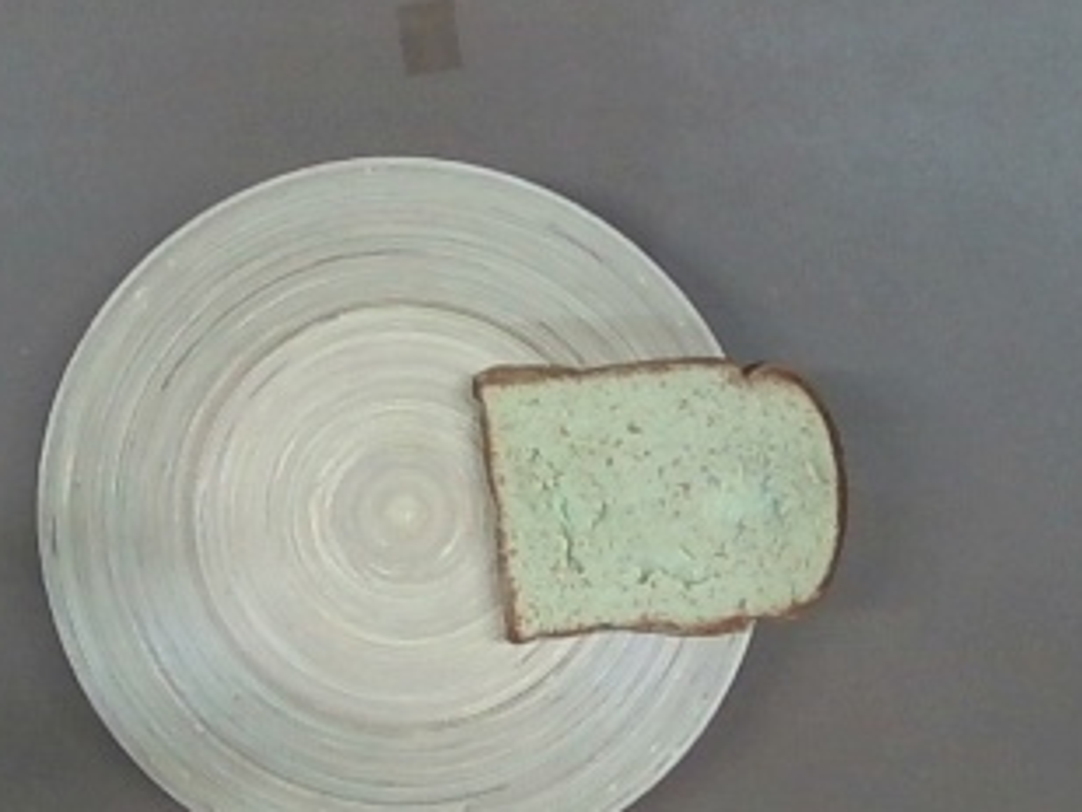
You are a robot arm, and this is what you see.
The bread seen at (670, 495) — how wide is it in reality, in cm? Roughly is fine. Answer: 14 centimeters
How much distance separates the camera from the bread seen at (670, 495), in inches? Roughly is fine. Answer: 21 inches
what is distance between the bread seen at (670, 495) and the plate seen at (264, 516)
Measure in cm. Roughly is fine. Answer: 18 centimeters
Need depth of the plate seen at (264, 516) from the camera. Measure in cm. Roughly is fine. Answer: 59 centimeters
